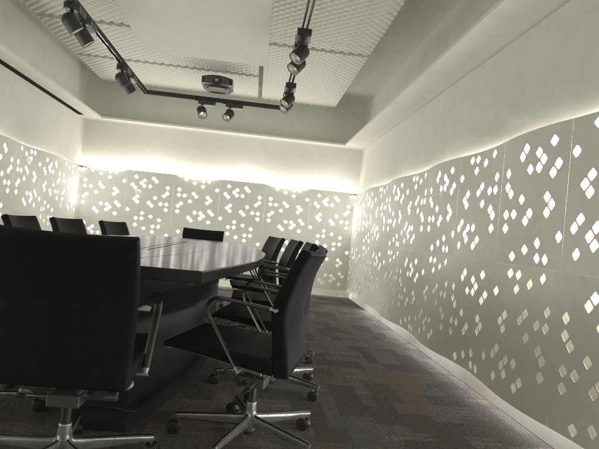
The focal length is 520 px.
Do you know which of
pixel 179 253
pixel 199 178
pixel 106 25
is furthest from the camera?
pixel 199 178

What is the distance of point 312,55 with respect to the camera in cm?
492

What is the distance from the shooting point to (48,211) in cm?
580

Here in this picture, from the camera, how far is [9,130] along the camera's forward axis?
480cm

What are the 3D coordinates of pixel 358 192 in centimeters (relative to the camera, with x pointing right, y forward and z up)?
(81, 707, 43)

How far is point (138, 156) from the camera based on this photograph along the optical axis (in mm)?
6836

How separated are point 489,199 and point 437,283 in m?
0.89

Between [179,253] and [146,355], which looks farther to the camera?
[179,253]

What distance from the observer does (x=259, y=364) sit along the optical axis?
178 cm

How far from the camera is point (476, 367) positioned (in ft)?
9.50

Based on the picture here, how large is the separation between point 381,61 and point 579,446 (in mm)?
4225

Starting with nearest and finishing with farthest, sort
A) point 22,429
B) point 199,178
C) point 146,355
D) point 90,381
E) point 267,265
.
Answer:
point 90,381 < point 146,355 < point 22,429 < point 267,265 < point 199,178

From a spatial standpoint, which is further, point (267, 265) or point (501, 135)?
point (267, 265)

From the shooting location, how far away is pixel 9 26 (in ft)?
15.2

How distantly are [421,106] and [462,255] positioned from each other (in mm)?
1847

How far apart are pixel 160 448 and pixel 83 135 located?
19.0ft

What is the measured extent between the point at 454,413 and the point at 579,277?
3.13ft

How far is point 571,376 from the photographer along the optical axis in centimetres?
205

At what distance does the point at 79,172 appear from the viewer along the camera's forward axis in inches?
260

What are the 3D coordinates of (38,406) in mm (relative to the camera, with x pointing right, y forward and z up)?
(-1034, 2059, -721)

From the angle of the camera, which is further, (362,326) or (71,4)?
(362,326)

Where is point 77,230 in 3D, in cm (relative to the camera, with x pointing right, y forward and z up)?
(-170, 398, -4)

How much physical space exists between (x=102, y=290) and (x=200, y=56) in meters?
3.12
